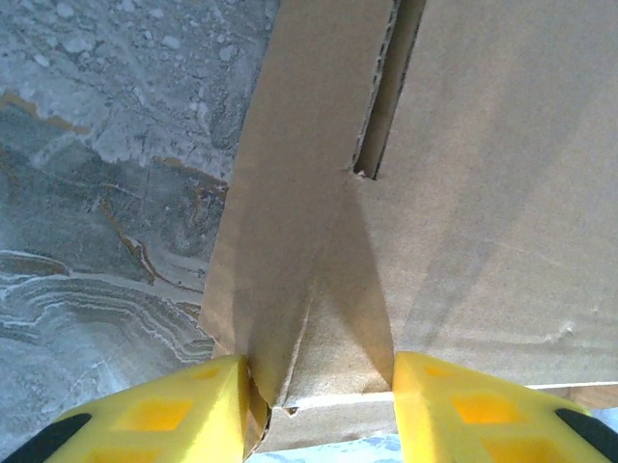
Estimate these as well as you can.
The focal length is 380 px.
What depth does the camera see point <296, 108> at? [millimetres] 100 mm.
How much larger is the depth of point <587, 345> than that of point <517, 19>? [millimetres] 65 mm.
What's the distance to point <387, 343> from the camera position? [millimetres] 96 mm.
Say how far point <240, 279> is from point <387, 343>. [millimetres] 43 mm.
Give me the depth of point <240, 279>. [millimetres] 105 mm.
